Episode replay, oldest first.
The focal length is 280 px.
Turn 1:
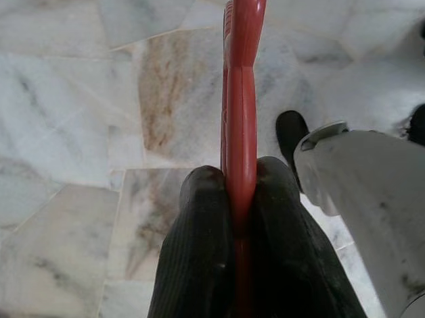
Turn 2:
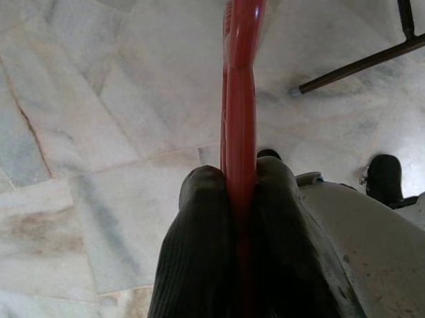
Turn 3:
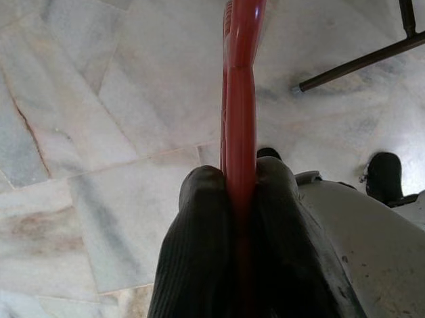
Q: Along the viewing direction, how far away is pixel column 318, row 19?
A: 0.596 m
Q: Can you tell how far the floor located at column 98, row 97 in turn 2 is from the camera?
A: 0.673 m
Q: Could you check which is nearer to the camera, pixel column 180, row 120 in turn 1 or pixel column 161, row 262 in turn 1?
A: pixel column 161, row 262 in turn 1
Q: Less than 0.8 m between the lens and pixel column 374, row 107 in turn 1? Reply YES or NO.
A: YES
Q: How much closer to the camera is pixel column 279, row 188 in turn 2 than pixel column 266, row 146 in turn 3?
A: 0.558 m
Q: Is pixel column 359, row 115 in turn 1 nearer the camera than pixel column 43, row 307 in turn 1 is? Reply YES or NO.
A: YES
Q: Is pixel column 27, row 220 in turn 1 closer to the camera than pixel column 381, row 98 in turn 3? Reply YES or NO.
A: NO
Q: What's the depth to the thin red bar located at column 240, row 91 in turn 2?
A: 0.078 m
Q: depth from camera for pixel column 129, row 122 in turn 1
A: 0.668 m
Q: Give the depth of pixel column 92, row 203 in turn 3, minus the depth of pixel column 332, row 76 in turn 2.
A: 0.107 m
